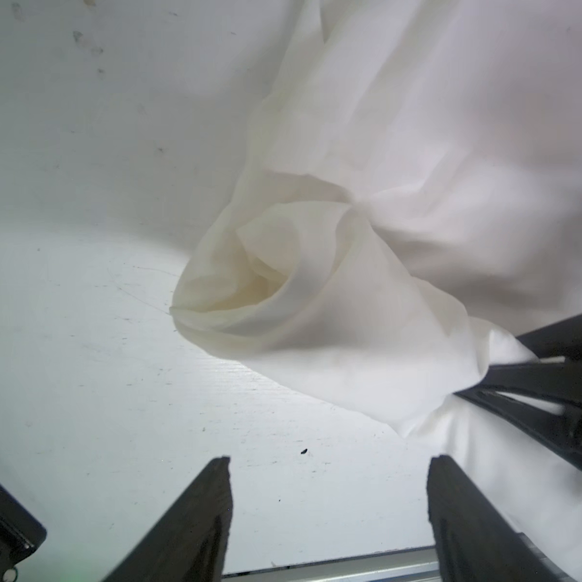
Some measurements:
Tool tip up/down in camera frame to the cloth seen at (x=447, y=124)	up
